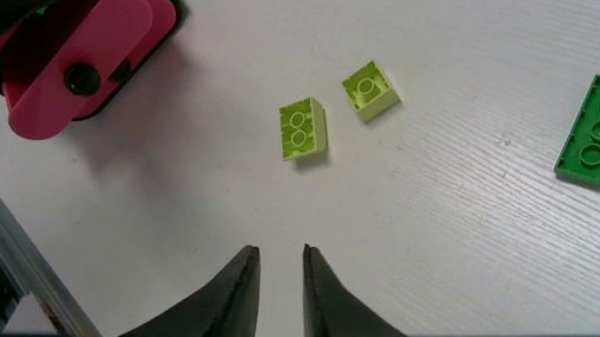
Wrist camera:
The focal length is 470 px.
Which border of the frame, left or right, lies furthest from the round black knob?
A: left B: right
B
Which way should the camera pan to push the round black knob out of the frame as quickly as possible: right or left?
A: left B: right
B
